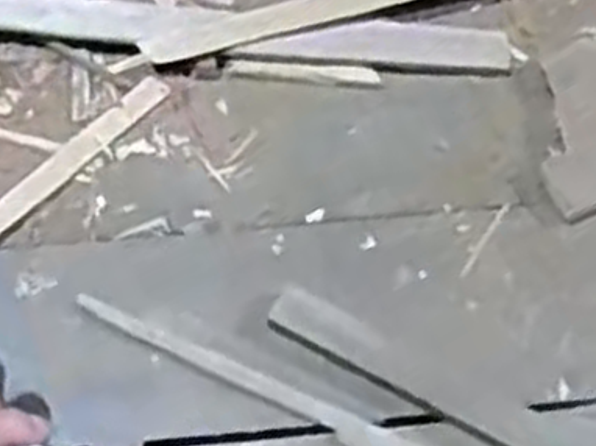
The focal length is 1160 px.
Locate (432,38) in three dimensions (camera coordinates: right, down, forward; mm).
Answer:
(75, -103, 642)

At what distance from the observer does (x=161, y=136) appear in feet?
2.041

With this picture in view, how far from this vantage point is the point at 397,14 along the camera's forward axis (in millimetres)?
642

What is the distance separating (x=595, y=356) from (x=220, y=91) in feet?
0.788

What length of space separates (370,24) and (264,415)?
222 mm

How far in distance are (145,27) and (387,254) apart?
0.183 m

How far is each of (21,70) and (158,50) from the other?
0.250 feet

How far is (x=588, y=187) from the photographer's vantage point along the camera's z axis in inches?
24.06

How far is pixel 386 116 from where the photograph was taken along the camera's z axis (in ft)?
2.060

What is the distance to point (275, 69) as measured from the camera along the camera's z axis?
2.073ft

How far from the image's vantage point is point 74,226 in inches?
23.62

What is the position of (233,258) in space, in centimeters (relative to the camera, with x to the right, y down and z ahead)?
(-3.3, 1.8, 59.4)

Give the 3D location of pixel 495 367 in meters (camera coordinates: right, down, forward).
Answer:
(0.099, 0.072, 0.587)

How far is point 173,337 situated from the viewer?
0.578 meters

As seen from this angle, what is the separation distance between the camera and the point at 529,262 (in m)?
0.605

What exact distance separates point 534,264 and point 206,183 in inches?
6.96

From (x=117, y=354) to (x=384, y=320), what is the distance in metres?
0.134

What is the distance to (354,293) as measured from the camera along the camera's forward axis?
1.951 ft
